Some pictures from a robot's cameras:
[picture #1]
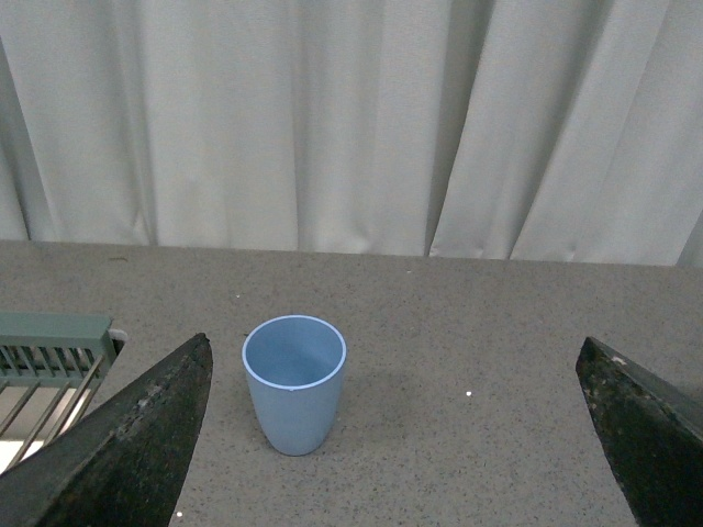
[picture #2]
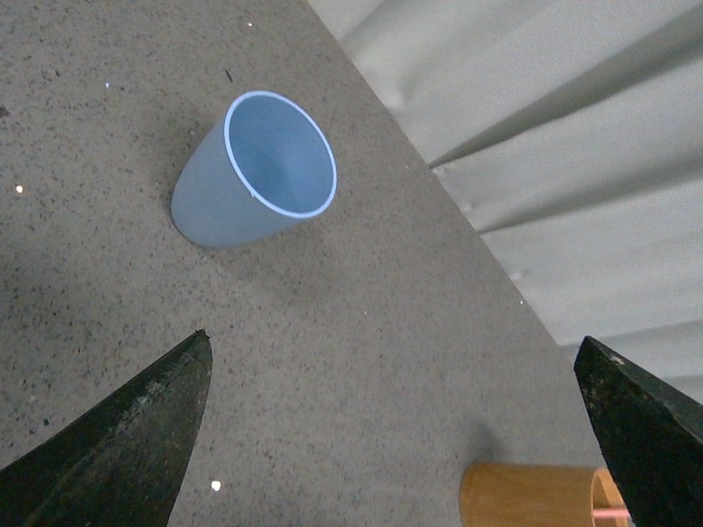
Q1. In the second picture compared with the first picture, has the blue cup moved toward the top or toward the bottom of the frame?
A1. Toward the top

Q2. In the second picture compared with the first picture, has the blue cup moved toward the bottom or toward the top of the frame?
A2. Toward the top

